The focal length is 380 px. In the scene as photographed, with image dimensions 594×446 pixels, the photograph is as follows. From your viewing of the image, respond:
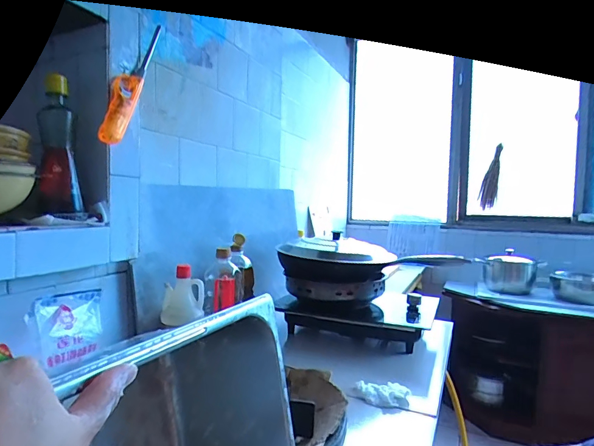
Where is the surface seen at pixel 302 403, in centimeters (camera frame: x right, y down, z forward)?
(0.8, 29.2, 62.2)

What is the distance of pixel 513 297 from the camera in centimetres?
172.3

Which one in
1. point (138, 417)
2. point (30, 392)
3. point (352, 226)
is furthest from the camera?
point (352, 226)

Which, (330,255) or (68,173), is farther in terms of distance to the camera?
(330,255)

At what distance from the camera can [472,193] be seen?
2.080 metres

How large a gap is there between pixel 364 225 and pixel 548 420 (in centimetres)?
128.5

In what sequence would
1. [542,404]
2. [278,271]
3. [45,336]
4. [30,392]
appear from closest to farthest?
[30,392] < [45,336] < [278,271] < [542,404]

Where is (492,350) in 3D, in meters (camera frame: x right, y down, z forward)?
(0.895, 0.580, 1.757)

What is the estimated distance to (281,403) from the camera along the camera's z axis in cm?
41.9

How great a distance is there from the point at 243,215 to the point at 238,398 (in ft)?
2.593

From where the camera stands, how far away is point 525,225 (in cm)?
196.7

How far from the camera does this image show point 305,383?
740 mm

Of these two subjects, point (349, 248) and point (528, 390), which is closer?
point (349, 248)

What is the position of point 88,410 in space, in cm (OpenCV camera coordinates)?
(-11.1, 9.9, 20.4)

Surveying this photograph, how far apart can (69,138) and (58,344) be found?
326mm

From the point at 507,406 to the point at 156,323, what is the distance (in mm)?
1690

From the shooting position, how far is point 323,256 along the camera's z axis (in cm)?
95.5

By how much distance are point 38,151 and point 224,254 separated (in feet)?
1.280

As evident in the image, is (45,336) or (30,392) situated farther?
(45,336)

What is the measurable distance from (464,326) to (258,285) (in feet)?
3.424

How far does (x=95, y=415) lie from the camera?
0.674ft

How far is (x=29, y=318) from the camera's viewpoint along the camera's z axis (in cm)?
55.5

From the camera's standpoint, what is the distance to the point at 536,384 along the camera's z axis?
170.3 cm
